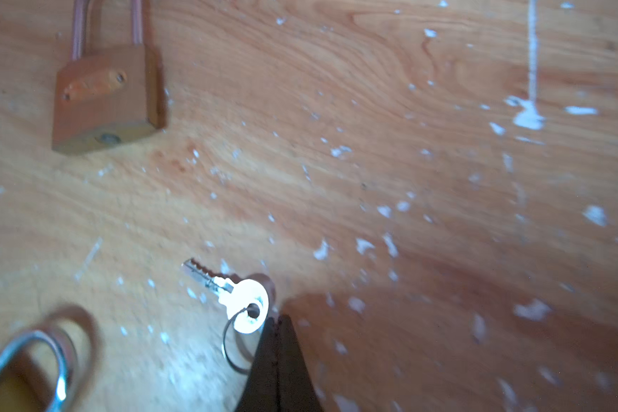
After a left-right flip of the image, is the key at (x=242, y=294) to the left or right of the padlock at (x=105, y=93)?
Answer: left
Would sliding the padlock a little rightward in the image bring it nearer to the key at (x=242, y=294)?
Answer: yes
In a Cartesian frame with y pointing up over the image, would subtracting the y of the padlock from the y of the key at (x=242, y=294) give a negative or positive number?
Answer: negative
